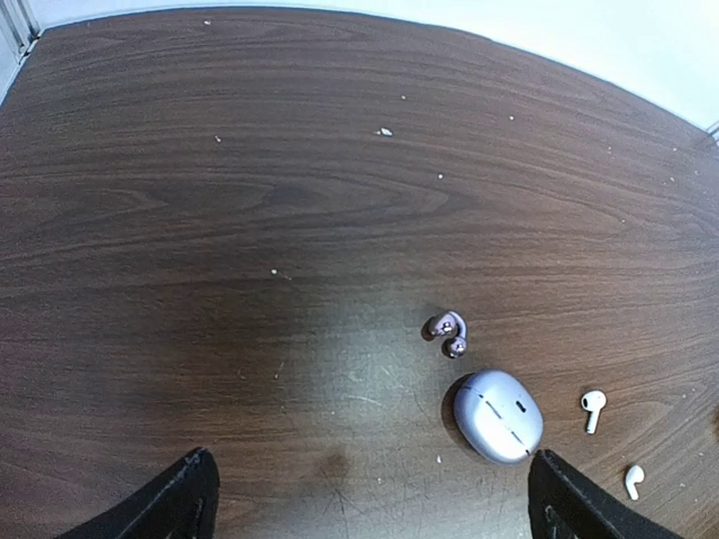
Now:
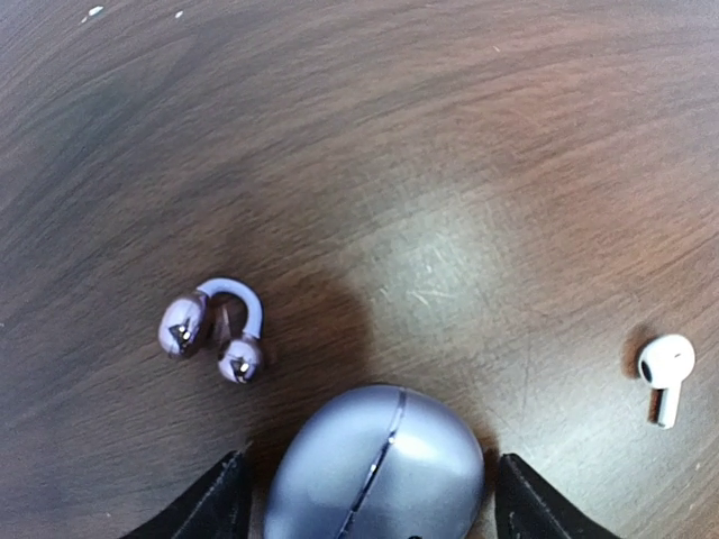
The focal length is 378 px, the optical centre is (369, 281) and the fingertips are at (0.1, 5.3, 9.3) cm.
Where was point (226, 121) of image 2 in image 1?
[461, 249]
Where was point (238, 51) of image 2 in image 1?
[469, 217]
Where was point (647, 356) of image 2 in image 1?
[586, 397]
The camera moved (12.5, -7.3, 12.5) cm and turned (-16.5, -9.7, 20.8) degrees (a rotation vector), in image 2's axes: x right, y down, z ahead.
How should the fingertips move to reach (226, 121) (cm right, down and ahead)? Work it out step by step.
Match in image 1: (461, 249)
Lens distortion: noticeable, but triangulation still works here
Corrected for the turn = (461, 249) rotated by (16.5, 9.7, -20.8) degrees = (501, 81)
Parallax in x = 501 - 226 = 275 px
Pixels from centre = 501 - 369 = 132 px
Depth = (focal length * move right - pixels from centre * move ahead) / parallax = (378 * 12.5 - 132 * 12.5) / 275 = (4725 - 1650) / 275 = 3075 / 275 = 11.2 cm
Right of the camera ≈ -4.7 cm
Down from the camera ≈ -5.3 cm
From the fingertips = (right, down, depth) - fingertips = (-4.7, -5.3, 11.2) - (0.1, 5.3, 9.3) = (-4.8, -10.6, 1.9) cm
Between the fingers? no
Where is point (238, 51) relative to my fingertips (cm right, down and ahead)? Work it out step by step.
Match in image 1: (469, 217)
Lens distortion: too large to triangulate
Estimated depth ≈ 10.6 cm
Right of the camera ≈ -4.4 cm
Down from the camera ≈ -7.7 cm
From the fingertips = (right, down, depth) - fingertips = (-4.4, -7.7, 10.6) - (0.1, 5.3, 9.3) = (-4.5, -13.0, 1.3) cm
Between the fingers? no
